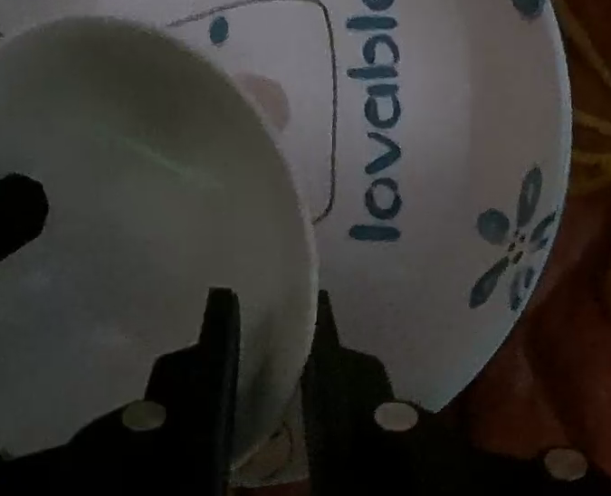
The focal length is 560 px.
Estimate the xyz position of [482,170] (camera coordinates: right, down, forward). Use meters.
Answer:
(0.042, -0.018, 0.127)

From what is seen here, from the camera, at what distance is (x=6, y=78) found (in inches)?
4.57

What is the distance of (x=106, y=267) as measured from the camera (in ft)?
0.47

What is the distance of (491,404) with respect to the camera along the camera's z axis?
172 millimetres

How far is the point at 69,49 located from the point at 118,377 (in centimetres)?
8.6

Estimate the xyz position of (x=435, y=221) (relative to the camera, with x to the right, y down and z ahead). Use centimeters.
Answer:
(3.3, -0.6, 13.6)

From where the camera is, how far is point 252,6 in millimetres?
146

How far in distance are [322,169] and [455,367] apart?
0.06 metres

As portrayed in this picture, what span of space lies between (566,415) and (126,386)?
139mm

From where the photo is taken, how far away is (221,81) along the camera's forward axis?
10.1 cm

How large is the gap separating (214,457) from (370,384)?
1.19 inches

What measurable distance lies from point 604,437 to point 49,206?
191 millimetres

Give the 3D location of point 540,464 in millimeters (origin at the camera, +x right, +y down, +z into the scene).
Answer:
(35, 33, 73)

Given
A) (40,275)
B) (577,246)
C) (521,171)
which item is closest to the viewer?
(521,171)

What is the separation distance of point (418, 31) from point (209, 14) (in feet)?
0.20

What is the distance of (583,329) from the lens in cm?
16.4

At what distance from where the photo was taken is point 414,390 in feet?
0.40

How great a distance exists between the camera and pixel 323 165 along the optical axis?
0.15 meters

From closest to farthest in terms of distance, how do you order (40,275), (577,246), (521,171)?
(521,171) → (40,275) → (577,246)

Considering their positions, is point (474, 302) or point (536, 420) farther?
point (536, 420)

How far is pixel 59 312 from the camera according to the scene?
14.1cm

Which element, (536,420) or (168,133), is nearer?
(168,133)
